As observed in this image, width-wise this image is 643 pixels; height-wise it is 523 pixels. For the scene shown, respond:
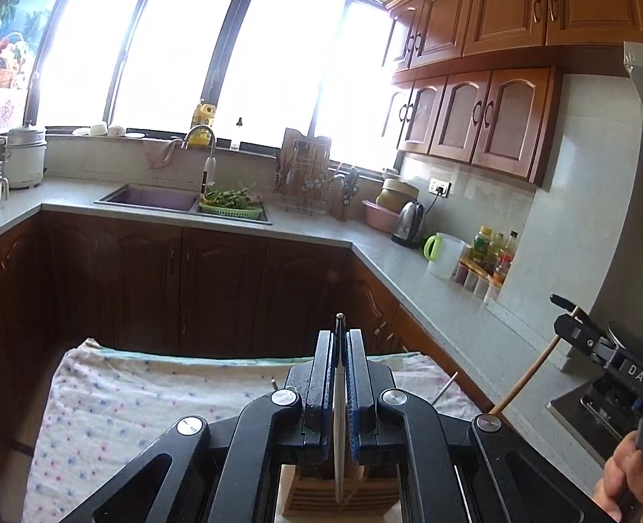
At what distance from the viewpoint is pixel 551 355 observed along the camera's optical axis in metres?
0.673

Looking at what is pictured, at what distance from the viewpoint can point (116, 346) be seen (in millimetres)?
1207

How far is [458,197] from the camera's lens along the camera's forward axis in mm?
1467

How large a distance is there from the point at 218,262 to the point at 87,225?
607mm

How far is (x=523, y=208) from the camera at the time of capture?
3.509 ft

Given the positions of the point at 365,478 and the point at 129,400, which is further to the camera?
the point at 129,400

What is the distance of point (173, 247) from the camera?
3.724 ft

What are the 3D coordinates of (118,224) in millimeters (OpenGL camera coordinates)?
(-813, 146, -1026)

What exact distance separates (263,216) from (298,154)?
0.387 metres

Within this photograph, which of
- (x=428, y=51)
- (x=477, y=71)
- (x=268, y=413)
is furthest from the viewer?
(x=428, y=51)

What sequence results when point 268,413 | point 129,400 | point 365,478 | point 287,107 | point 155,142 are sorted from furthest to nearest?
point 287,107 → point 155,142 → point 129,400 → point 365,478 → point 268,413

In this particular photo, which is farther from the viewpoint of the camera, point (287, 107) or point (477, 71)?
point (287, 107)

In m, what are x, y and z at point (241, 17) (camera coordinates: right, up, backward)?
(-0.514, 1.486, -1.388)

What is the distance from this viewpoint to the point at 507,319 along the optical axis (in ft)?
2.823

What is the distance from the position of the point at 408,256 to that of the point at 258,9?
1.746m

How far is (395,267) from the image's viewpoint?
45.40 inches

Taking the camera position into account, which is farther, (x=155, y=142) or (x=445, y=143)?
(x=155, y=142)

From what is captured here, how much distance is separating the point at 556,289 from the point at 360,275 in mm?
747

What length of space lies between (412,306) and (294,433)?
2.783ft

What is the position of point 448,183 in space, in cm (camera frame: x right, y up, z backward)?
(70.1, 43.1, -155.4)

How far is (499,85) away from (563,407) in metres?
1.079

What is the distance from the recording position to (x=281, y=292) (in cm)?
134.5

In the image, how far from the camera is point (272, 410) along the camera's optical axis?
7.0cm
